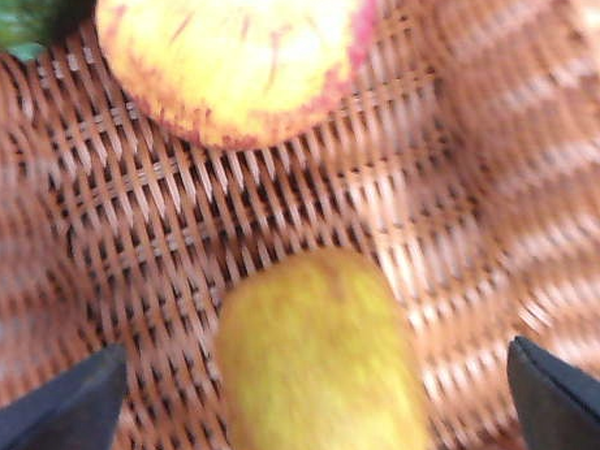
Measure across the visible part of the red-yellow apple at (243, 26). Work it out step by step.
True size ≈ 6.3 cm
Edge pixels: (96, 26), (371, 26)
Size in pixels = 371 - 96 = 275 px
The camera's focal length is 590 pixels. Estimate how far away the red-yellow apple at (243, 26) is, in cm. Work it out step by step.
Distance = focal length × true size / size in pixels = 590 × 6.3 / 275 = 13.5 cm
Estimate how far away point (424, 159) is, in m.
0.20
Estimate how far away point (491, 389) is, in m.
0.19
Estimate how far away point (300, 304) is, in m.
0.14
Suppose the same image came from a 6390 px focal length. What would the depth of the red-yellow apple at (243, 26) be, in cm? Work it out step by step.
Distance = focal length × true size / size in pixels = 6390 × 6.3 / 275 = 146.4 cm
